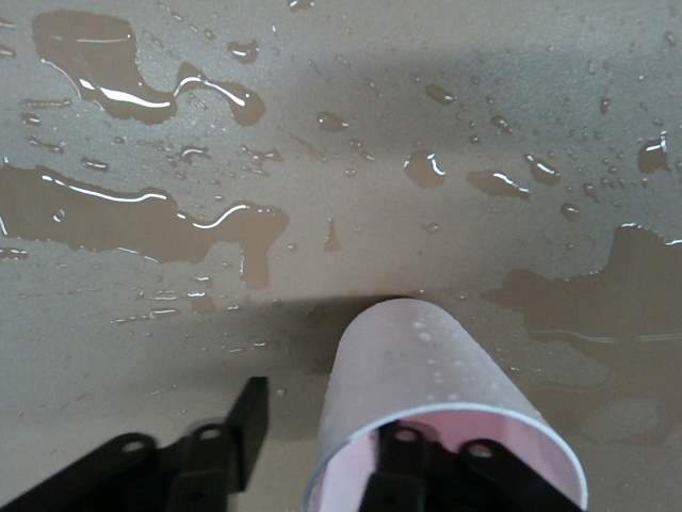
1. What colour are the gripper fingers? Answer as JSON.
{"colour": "black"}
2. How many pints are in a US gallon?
There are 8 US pints in a US gallon.
3. What distance is there between the cup seen at (426,396) and pixel (215,203) in inches? Tell me briefly.
4.4 inches
4. Need depth of the point seen at (362,229) from the camera. In inches, please. Tell me briefly.
Estimated at 6.7 inches.
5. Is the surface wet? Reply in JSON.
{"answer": "yes"}
6. Distance of the cup seen at (426,396) from the lens in inches? Answer in a sentence.
It's 4.1 inches away.
7. what is distance of pixel (422,129) to the camera
In inches, please. Tell me briefly.
Looks like 6.2 inches.
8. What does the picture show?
A black gripper has one finger inside a pale pink cup on a beige surface with scattered drops and puddles of clear liquid.
